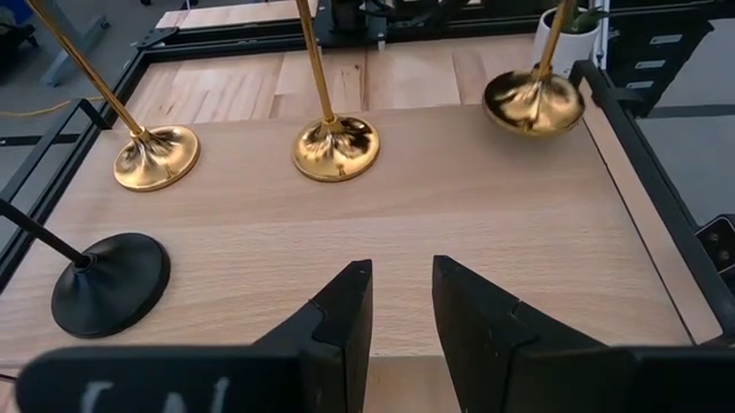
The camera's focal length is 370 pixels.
Q: How much approach distance remains between the fingertips and the thin black candlestick near (12, 212)? Tell me briefly.
A: The thin black candlestick near (12, 212): 6.9 centimeters.
Q: Left or right: which way must the jaws travel to line up with the thin black candlestick near (12, 212)? Tell me briefly.
A: Left, judging by the image.
